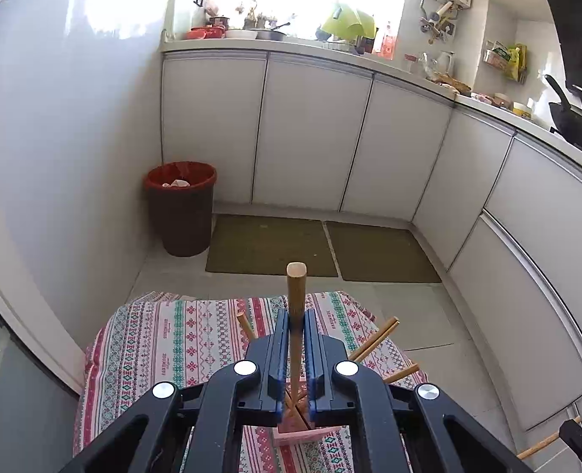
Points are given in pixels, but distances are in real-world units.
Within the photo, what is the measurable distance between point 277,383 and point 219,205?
3.737 ft

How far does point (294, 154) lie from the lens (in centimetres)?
102.7

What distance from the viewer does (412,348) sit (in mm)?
739

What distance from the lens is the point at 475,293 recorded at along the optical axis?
776 millimetres

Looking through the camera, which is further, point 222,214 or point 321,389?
point 222,214

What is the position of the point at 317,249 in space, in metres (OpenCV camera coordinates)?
(0.111, 0.053, 1.097)

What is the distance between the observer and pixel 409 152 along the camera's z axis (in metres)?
1.032

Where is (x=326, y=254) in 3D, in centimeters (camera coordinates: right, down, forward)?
(14.8, 7.3, 107.6)

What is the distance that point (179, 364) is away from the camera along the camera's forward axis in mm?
369

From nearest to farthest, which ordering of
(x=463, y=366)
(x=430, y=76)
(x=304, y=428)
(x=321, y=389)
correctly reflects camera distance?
(x=321, y=389) < (x=304, y=428) < (x=463, y=366) < (x=430, y=76)

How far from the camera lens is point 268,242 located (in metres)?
1.083

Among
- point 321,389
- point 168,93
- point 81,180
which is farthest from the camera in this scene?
point 168,93

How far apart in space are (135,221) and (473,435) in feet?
3.135

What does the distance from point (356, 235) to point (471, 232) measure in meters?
0.540

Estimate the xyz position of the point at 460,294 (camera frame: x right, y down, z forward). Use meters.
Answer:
(0.671, 0.218, 0.859)

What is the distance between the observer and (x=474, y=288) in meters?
0.785

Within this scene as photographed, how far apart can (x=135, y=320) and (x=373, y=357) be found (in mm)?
458

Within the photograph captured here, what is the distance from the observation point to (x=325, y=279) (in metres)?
0.960

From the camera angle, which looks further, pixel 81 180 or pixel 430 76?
pixel 430 76

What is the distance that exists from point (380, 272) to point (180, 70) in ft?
3.705

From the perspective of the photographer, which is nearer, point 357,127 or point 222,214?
point 357,127

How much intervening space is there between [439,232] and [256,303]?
0.919 m

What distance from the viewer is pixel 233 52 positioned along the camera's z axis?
0.757m
